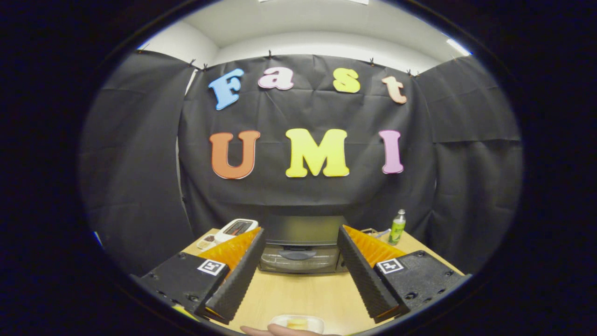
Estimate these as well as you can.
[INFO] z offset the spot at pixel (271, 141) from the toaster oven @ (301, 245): 17 in
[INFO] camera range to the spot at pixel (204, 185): 30 in
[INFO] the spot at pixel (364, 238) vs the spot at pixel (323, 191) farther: The spot at pixel (323, 191)
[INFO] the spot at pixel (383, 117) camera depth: 33 in
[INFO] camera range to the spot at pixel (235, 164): 31 in
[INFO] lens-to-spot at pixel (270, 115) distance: 33 in
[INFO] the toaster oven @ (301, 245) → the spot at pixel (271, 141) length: 25 in
